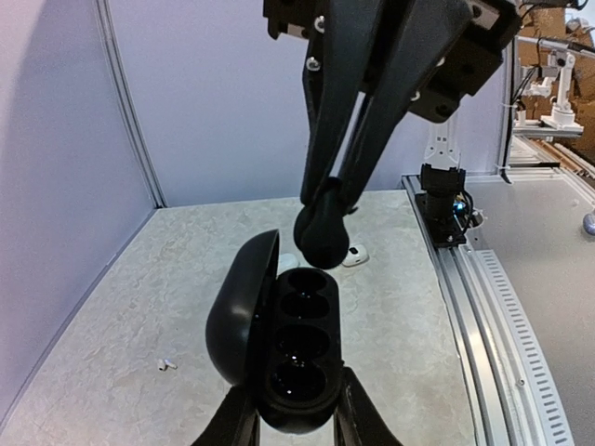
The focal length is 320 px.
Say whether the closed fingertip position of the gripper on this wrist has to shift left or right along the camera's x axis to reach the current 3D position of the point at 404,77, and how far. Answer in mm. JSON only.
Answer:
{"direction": "right", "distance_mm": 29}

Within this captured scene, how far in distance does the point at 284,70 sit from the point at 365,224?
0.41 m

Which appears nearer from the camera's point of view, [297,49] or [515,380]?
[515,380]

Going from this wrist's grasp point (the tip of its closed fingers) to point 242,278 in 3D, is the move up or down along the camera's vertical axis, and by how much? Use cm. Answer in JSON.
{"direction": "up", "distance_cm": 3.6}

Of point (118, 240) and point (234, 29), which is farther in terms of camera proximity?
point (118, 240)

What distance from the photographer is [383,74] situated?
7.7cm

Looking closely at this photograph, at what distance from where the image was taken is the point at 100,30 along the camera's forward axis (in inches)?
25.54

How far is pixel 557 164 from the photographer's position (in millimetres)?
760

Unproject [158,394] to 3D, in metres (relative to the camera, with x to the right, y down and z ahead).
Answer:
(-0.195, 0.251, 0.378)

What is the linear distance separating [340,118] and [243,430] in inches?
3.30

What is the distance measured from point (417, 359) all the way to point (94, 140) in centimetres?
82.9

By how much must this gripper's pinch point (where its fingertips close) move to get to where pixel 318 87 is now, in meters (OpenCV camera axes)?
(0.009, -0.105, 0.026)

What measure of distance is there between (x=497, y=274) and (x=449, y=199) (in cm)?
18.3

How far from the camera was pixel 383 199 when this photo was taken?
741 millimetres

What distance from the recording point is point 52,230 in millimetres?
536

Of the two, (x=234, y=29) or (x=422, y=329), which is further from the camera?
(x=234, y=29)

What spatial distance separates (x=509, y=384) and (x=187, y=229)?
2.394 feet

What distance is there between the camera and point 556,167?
0.75 metres

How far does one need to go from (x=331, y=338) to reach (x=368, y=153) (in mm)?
55

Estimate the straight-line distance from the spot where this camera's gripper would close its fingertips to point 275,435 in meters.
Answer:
0.31

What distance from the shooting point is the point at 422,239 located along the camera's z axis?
58.9cm

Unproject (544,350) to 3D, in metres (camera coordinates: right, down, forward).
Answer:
(0.352, 0.186, 0.324)

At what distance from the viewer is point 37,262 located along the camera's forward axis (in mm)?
488

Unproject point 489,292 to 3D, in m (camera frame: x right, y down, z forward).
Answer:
(0.317, 0.119, 0.441)

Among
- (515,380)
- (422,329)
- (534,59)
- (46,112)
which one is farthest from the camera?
(534,59)

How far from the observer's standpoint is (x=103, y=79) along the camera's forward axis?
2.267 feet

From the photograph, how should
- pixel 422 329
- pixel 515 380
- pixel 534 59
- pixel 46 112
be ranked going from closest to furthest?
pixel 515 380
pixel 422 329
pixel 46 112
pixel 534 59
